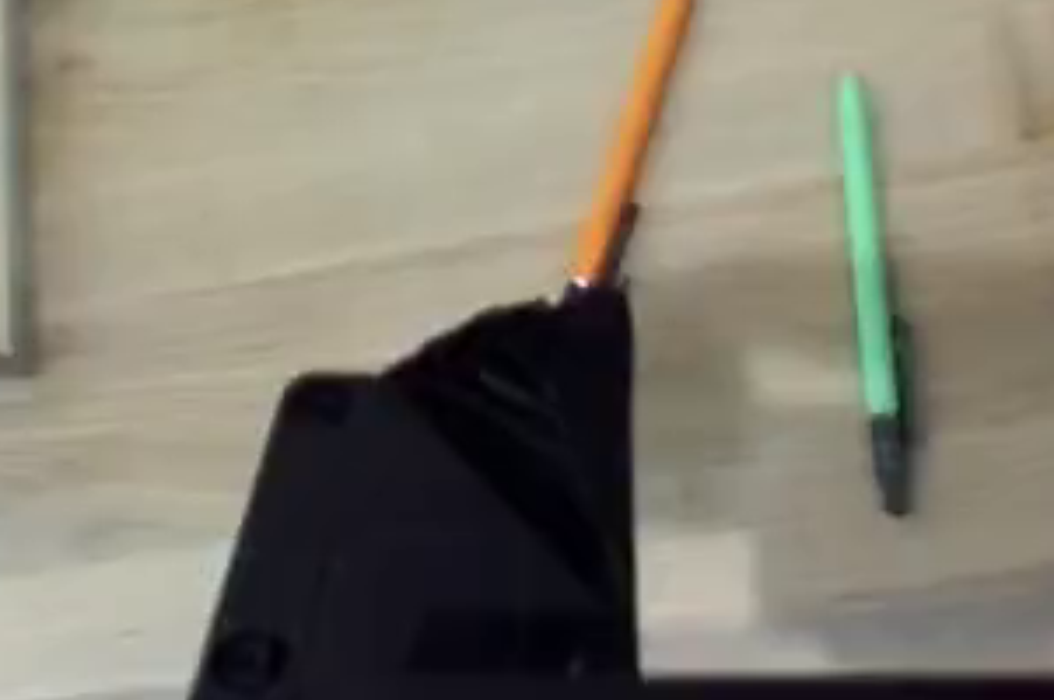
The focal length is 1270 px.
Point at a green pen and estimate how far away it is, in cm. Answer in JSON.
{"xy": [852, 113], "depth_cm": 42.5}
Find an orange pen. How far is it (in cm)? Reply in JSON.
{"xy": [604, 229], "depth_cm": 43.5}
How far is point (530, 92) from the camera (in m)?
0.452
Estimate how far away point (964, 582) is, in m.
0.410
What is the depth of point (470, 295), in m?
0.448
